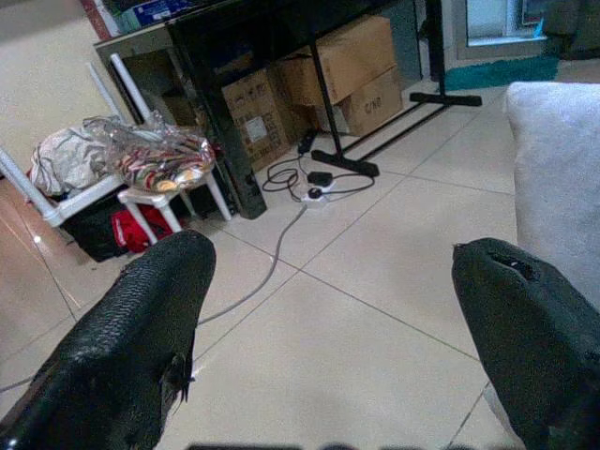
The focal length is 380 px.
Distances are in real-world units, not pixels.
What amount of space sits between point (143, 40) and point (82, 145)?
46.3 centimetres

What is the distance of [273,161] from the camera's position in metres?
1.760

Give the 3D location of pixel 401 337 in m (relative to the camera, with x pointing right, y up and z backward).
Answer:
(0.216, -0.256, -0.860)

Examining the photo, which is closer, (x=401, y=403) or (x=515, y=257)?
(x=515, y=257)

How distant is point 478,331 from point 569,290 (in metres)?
0.028

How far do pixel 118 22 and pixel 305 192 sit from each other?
0.940 meters

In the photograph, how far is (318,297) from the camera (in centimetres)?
102.0

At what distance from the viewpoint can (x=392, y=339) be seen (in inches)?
33.97

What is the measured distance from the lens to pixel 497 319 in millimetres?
83

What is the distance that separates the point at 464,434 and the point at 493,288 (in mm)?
728

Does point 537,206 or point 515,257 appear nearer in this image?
point 515,257

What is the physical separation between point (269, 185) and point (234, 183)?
0.847 ft

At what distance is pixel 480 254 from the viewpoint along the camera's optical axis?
87mm

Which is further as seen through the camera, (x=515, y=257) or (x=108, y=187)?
(x=108, y=187)

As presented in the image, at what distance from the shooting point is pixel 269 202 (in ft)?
4.877

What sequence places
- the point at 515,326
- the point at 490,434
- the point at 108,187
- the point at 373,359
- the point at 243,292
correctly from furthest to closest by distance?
the point at 108,187
the point at 243,292
the point at 373,359
the point at 490,434
the point at 515,326

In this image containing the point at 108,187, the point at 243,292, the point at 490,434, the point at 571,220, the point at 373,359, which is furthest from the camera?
the point at 108,187

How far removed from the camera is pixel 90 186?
4.628ft

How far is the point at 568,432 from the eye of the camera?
2.44 inches

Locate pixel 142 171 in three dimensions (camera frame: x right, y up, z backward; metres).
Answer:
(-0.507, 0.161, -1.191)

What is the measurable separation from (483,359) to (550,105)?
281 mm

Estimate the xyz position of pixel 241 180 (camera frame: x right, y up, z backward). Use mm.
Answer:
(-225, 151, -1361)

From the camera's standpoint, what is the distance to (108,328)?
62mm
